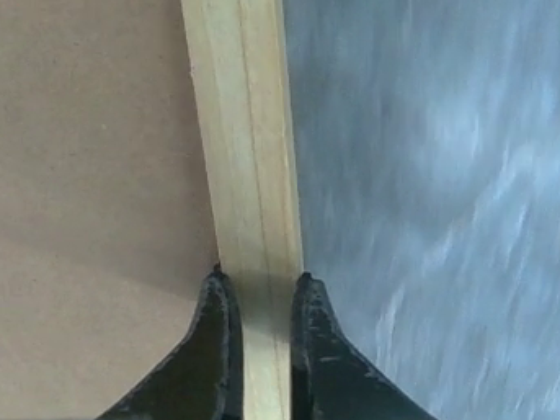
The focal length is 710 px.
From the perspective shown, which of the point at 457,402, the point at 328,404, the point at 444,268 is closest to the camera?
the point at 328,404

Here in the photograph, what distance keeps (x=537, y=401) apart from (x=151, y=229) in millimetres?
103

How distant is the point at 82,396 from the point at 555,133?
13.0 centimetres

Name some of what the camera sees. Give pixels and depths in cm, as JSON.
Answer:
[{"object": "wooden strip", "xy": [232, 56], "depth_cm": 12.6}]

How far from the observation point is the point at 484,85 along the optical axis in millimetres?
133

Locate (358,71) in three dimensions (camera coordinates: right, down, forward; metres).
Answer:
(0.015, -0.026, 0.133)

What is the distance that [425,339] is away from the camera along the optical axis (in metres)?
0.165

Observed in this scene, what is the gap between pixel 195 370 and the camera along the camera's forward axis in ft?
0.310

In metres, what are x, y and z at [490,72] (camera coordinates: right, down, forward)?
(0.039, -0.026, 0.131)

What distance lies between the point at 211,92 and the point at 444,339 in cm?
8.0

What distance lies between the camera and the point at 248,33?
0.124 meters

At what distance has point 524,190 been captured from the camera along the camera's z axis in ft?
0.471

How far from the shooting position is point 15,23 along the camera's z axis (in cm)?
13.1

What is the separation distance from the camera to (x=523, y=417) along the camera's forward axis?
0.176 meters

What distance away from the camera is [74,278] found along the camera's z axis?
0.162 metres

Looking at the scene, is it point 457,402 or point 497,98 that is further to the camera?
point 457,402

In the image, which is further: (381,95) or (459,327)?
(459,327)
